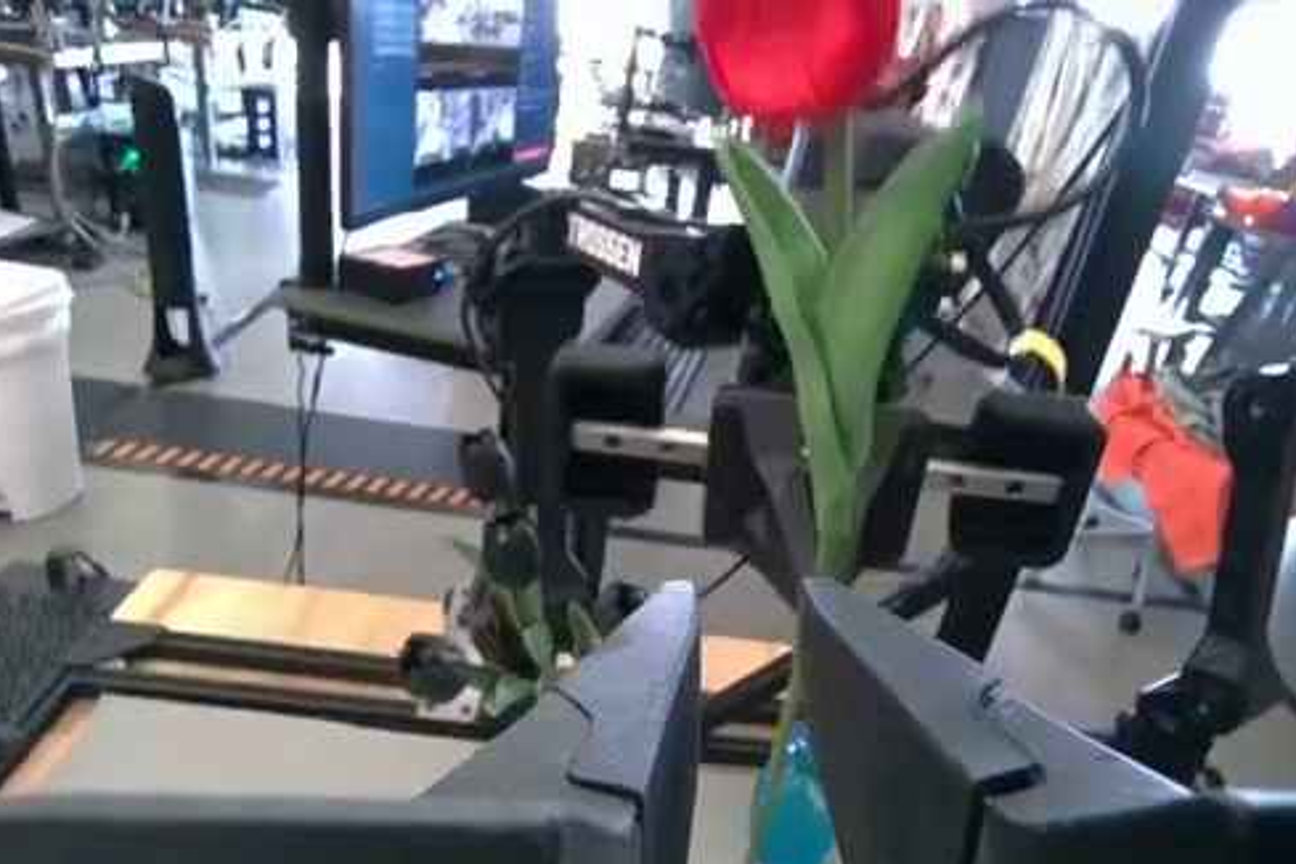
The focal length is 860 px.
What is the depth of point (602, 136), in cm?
345.3
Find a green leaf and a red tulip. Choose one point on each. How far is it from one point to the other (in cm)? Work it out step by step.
Green leaf: at (873, 269), depth ≈ 16.2 cm
Red tulip: at (799, 54), depth ≈ 15.1 cm
Difference in the image plane ≈ 3.9 cm
Depth difference = 16.2 - 15.1 = 1.1 cm
Distance = √(difference in the image plane² + depth difference²) = √(3.9² + 1.1²) = 4.1 cm
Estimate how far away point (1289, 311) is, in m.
3.31
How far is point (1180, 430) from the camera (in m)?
2.47
